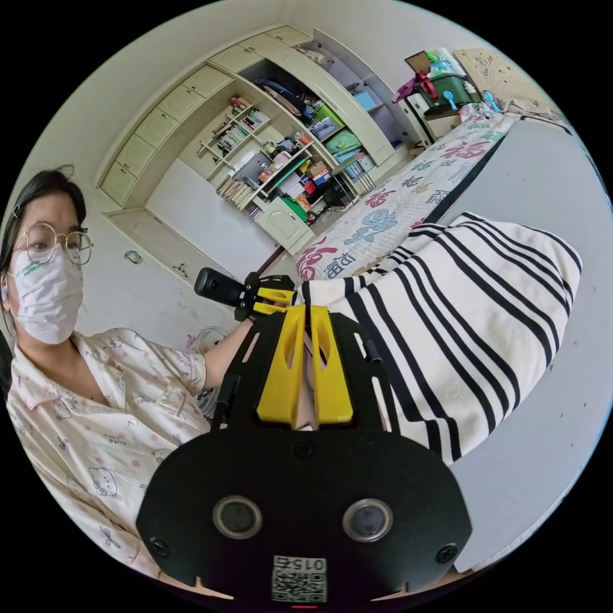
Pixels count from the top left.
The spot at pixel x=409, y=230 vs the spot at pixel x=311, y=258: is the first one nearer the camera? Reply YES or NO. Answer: YES
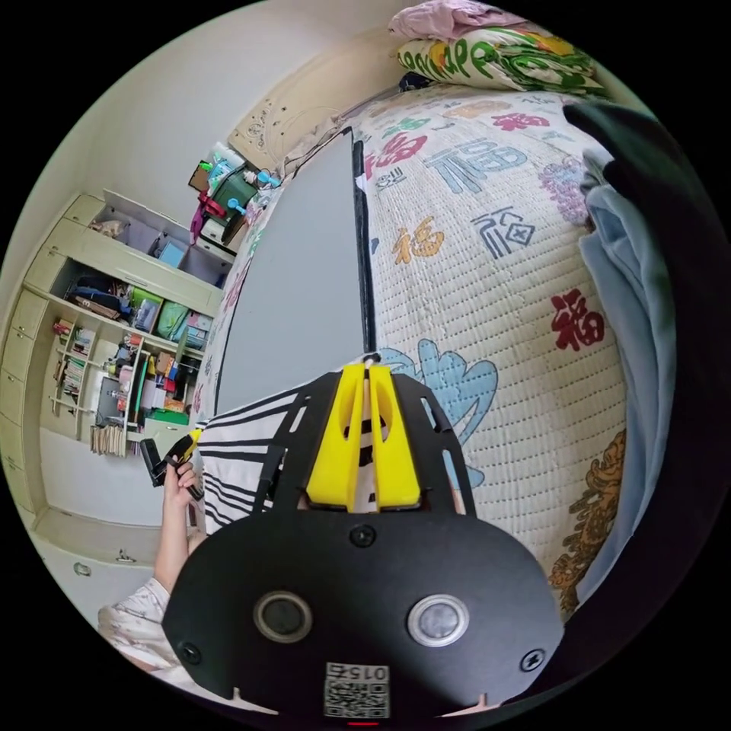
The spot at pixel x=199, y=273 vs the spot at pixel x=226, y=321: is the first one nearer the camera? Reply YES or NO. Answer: NO
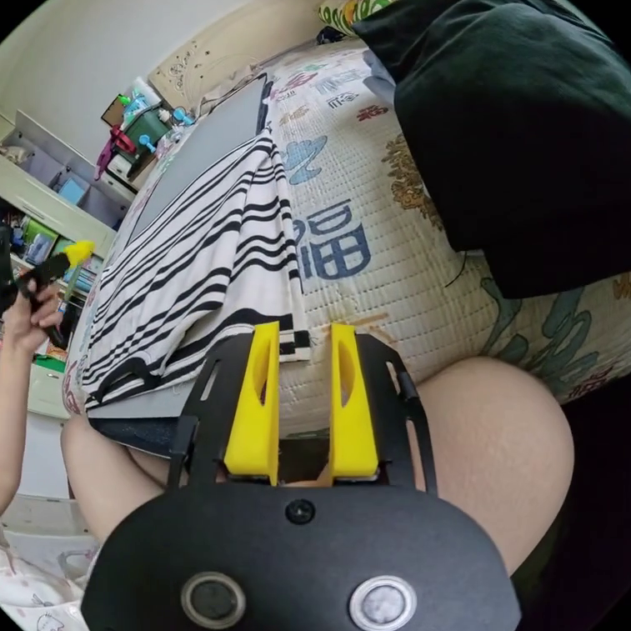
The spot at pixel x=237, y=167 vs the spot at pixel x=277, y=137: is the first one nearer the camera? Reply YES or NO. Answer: YES
